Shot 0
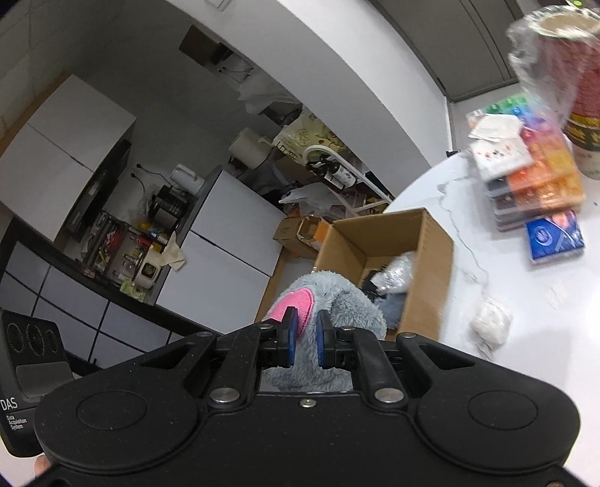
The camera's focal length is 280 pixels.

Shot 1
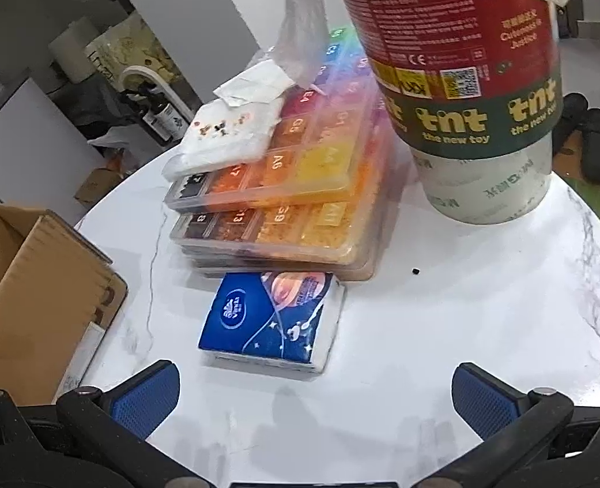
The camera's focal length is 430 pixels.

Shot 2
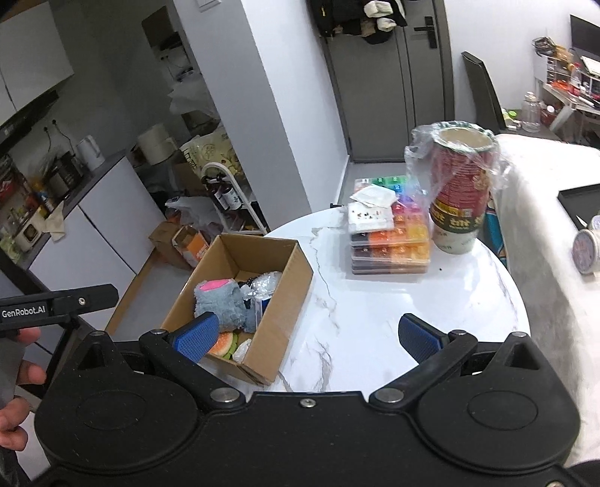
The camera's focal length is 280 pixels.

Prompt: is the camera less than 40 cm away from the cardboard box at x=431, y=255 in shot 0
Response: yes

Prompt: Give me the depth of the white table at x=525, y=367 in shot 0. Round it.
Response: 20 cm

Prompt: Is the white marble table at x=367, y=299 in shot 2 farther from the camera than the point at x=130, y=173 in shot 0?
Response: no

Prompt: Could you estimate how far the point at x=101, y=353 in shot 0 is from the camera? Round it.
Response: 145 cm

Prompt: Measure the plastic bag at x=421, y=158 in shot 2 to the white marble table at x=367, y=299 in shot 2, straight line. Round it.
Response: 23 cm

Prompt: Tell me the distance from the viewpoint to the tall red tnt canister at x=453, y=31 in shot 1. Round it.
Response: 14 cm

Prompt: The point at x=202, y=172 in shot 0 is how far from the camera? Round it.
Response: 208 cm

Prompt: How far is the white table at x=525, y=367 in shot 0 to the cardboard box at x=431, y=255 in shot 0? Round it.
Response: 17 cm

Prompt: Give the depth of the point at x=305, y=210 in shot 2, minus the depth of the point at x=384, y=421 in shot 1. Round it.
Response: 107 cm

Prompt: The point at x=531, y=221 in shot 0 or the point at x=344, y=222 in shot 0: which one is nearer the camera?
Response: the point at x=531, y=221 in shot 0

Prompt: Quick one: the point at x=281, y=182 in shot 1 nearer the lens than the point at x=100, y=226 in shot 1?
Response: yes

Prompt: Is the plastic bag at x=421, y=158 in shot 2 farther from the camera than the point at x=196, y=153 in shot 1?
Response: yes

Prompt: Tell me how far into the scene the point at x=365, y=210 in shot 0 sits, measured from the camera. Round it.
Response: 141 cm

